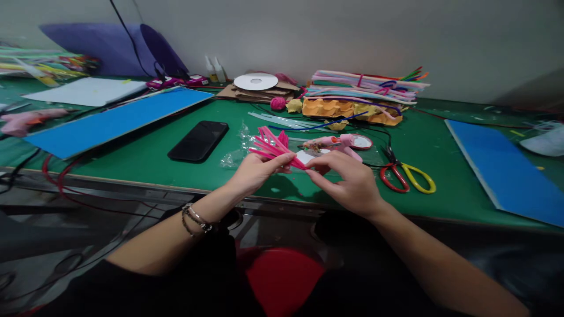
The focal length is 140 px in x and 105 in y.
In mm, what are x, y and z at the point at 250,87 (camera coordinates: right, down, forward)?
(-88, -306, 455)

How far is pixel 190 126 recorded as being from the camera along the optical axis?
363mm

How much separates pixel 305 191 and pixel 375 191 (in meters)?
0.123

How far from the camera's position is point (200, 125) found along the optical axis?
1.203 ft

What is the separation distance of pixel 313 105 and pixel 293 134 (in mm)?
144

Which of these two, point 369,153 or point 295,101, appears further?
point 295,101

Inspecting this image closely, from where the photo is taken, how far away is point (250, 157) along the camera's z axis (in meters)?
0.209

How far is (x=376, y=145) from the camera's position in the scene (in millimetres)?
368

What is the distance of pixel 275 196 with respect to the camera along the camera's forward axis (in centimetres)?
26.1

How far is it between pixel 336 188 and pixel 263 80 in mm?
517

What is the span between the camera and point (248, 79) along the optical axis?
48.4 cm

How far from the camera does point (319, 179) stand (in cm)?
18.2

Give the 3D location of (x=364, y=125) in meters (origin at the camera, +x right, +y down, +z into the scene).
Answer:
(0.262, -0.130, 0.422)

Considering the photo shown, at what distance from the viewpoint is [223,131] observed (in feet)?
1.177

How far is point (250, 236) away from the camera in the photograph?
0.794 m

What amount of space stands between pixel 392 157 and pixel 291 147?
0.789 feet

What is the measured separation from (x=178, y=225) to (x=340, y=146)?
30.3 cm

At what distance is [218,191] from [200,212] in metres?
0.040

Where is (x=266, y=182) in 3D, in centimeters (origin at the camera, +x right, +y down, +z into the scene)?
(-2.3, 6.7, 28.2)
